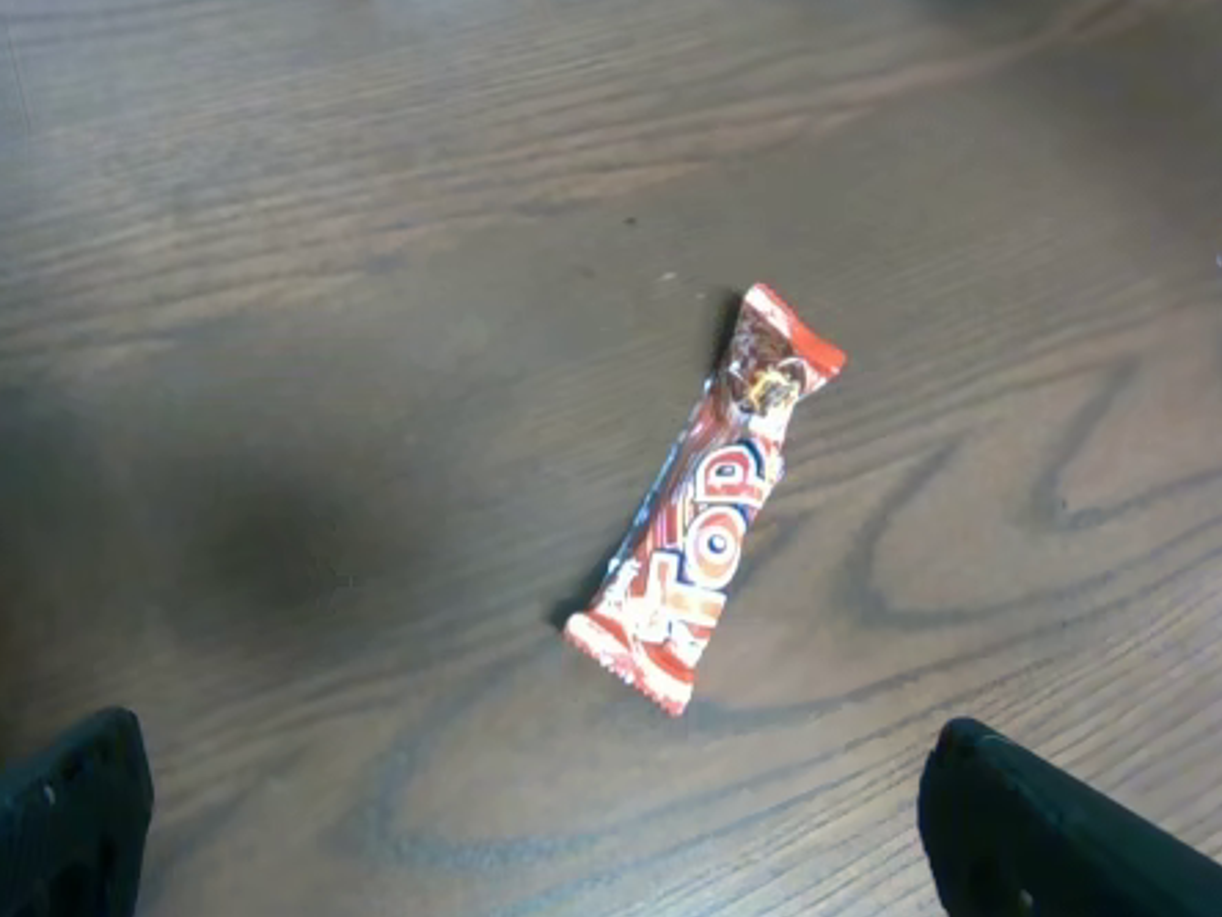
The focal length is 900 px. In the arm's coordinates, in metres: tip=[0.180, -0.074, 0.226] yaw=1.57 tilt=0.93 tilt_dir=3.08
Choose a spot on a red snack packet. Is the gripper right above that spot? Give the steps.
Red snack packet: pixel (648, 623)
Going straight down, the gripper lands at: (476, 859)
Gap right in the picture ≈ 0.062 m
Gap up in the picture ≈ 0.083 m
Picture right, in the arm's axes = (cos(yaw), sin(yaw)) = (cos(1.57), sin(1.57)) = (0.001, 1.000)
Picture up, in the arm's axes = (-sin(yaw), cos(yaw)) = (-1.000, 0.001)
Move = gap right · picture right + gap up · picture up = 0.062 · (0.001, 1.000) + 0.083 · (-1.000, 0.001) = (-0.083, 0.062) m
New position = tip + move = (0.180, -0.074) + (-0.083, 0.062) = (0.097, -0.012) m
Distance to move = √((-0.083)² + 0.062²) = 0.104 m
Lined up (within 0.02 m)? 0.104 ≥ 0.02, so no
